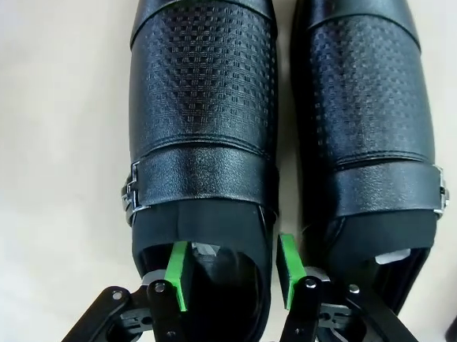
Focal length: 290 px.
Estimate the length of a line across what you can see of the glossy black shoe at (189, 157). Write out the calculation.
Actual size ≈ 6.6 cm
Endpoints: (131, 156), (275, 160)
Apparent size = √((275 − 131)² + (160 − 156)²) = 144 px
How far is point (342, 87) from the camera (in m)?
0.12
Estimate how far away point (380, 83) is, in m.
0.12
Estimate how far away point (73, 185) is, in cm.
21.5
